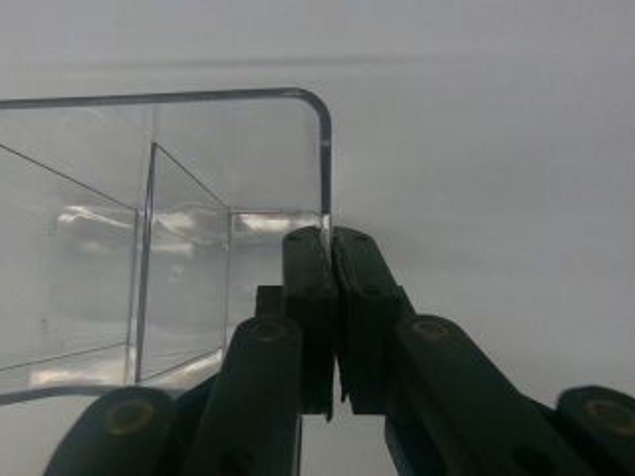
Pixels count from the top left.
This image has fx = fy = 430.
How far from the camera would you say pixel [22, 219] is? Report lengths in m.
0.200 m.
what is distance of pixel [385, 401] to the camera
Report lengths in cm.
7.9 cm.
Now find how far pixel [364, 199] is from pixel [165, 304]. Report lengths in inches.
4.0 in.
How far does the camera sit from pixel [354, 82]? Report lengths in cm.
17.4 cm.
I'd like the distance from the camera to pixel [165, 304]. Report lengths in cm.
19.4 cm.
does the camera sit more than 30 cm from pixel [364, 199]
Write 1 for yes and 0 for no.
0
